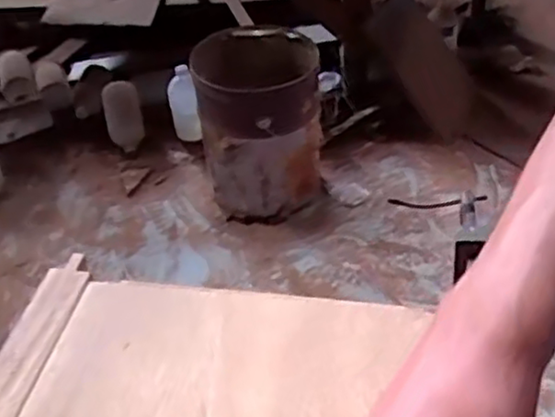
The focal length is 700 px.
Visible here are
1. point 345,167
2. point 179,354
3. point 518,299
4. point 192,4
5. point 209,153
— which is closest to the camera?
point 518,299

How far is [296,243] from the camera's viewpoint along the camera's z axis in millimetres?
1584

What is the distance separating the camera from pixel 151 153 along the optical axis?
1769mm

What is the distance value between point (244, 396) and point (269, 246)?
1116 mm

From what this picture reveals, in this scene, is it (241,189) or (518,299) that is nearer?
(518,299)

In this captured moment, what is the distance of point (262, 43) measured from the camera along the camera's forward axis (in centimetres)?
157.6

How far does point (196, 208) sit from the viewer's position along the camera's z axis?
1677 millimetres

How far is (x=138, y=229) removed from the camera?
5.347 ft

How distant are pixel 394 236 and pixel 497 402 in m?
1.351

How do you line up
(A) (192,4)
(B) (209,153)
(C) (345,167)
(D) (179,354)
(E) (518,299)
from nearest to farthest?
(E) (518,299)
(D) (179,354)
(B) (209,153)
(C) (345,167)
(A) (192,4)

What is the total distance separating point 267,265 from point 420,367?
1.272m

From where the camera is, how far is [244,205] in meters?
1.650

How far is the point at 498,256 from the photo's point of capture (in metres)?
0.286

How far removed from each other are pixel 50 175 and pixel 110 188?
139mm

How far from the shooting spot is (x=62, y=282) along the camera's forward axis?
1.813 ft

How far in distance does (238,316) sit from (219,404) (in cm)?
7.4

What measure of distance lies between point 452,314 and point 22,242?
1389 mm

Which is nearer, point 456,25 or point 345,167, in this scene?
point 345,167

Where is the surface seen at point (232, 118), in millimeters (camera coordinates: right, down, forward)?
(-94, -186, 1457)

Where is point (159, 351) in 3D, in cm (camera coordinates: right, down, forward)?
(-8.2, 9.9, 49.1)

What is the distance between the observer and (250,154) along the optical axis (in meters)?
1.534

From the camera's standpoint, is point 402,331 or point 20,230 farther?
point 20,230

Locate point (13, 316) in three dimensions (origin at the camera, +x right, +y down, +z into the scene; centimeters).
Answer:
(-56.1, 22.9, 150.9)
